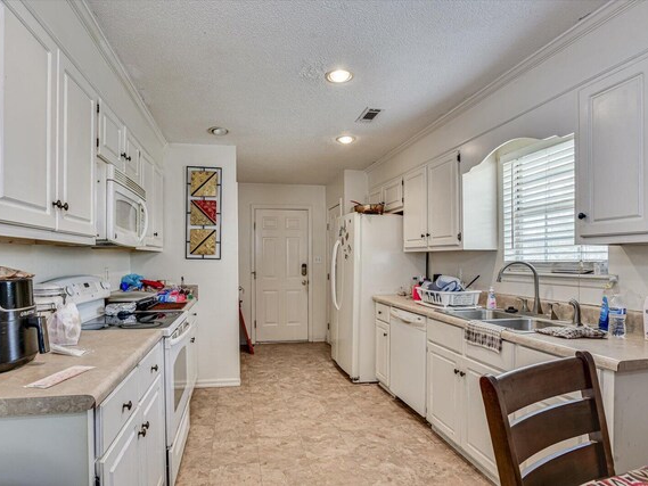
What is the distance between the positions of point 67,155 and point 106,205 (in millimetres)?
441

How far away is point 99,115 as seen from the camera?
192 cm

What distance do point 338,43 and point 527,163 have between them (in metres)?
1.50

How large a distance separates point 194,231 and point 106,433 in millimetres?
2795

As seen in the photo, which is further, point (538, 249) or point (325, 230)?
point (325, 230)

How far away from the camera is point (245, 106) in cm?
286

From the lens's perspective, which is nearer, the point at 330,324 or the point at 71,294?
the point at 71,294

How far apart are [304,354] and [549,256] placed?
3.36 metres

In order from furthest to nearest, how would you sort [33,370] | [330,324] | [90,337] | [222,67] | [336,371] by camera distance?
[330,324]
[336,371]
[222,67]
[90,337]
[33,370]

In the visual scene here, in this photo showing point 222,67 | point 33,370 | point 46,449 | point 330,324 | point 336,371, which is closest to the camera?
point 46,449

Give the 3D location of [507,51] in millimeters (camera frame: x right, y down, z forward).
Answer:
(986, -1030, 2143)

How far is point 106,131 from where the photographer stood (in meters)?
2.01

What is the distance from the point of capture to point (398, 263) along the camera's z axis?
3989 mm

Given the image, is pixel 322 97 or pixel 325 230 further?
pixel 325 230

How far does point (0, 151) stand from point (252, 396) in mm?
2927

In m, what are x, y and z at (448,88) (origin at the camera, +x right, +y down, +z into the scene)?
(0.81, -1.01, 2.60)

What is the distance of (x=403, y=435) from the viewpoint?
9.09ft

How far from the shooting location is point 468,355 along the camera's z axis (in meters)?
2.32

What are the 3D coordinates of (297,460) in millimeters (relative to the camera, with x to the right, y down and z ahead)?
(-161, 1334, 2419)

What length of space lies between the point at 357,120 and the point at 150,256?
7.34ft

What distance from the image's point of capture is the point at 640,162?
1645 millimetres

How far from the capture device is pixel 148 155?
301cm

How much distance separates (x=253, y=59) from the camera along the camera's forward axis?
2.20 meters
